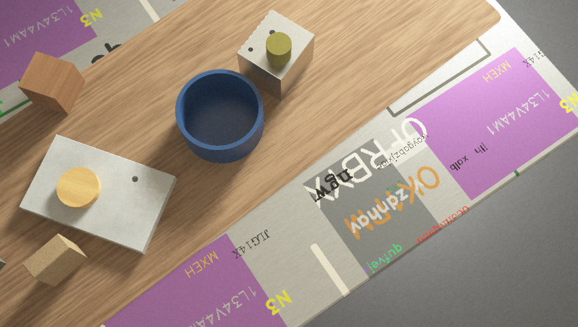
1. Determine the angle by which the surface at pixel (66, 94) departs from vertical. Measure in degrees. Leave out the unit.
0
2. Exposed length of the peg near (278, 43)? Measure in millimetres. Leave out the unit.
23
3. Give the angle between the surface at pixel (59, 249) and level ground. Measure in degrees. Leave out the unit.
1
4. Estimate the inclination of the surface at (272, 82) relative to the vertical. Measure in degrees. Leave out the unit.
0
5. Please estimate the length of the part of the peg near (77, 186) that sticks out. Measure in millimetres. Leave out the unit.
10
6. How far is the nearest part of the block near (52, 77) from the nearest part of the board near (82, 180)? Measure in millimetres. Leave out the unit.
28
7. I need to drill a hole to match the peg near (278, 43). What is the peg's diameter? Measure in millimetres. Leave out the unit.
26
